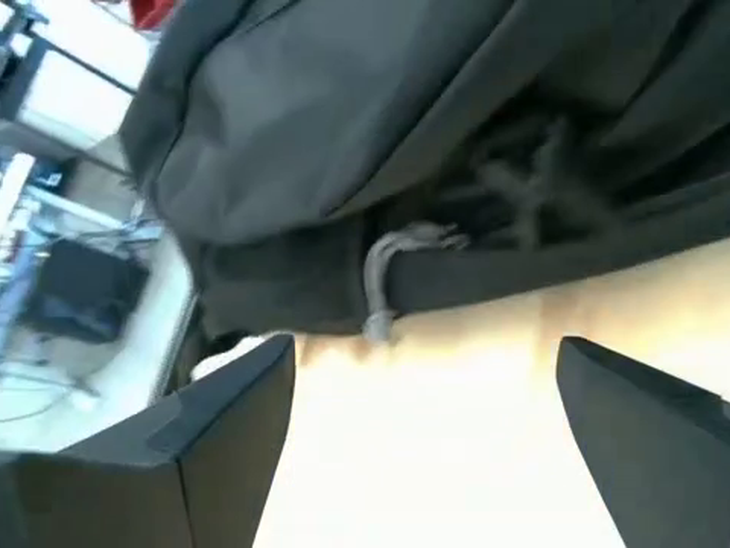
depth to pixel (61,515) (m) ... 0.041
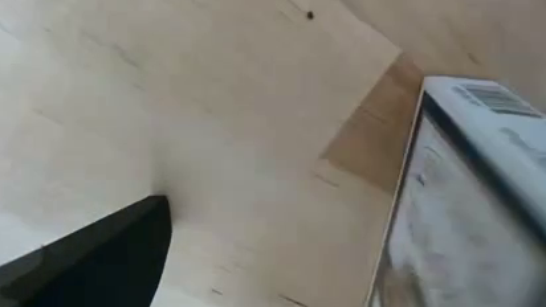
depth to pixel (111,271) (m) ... 0.079
